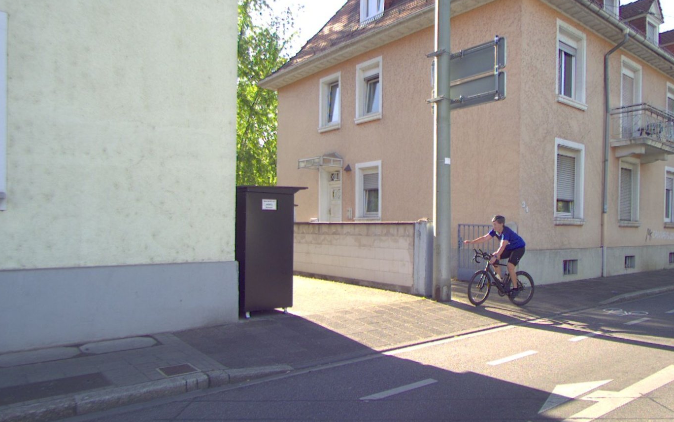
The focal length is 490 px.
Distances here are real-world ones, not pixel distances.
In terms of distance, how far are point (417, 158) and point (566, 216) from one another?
14.7 feet

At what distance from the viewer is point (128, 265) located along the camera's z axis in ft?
20.8

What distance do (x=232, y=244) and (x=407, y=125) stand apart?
9.15 metres

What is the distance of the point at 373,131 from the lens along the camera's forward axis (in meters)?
16.3

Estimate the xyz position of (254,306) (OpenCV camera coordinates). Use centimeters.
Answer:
(-124, 140, 749)

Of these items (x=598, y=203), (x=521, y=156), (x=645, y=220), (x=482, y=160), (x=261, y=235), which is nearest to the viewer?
(x=261, y=235)

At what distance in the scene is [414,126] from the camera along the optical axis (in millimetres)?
14854

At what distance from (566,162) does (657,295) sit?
424 centimetres

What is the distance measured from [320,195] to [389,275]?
27.9 ft

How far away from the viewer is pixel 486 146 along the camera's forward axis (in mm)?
12795

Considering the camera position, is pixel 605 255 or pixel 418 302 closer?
pixel 418 302

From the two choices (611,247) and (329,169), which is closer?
(611,247)

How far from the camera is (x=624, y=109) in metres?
15.6

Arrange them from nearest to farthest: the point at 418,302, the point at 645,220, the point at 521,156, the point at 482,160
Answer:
the point at 418,302 → the point at 521,156 → the point at 482,160 → the point at 645,220

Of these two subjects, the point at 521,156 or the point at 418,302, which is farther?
the point at 521,156

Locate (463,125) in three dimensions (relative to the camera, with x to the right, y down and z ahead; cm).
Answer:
(350, -225, 1339)

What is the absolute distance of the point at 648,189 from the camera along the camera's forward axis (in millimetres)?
16865

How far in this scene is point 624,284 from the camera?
40.9 feet

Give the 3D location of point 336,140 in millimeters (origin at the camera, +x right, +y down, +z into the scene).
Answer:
(0, -2464, 17925)

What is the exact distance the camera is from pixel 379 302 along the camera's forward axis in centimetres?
885

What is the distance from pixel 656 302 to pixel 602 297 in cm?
105

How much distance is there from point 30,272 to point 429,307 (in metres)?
5.99

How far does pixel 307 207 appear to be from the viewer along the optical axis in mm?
19398
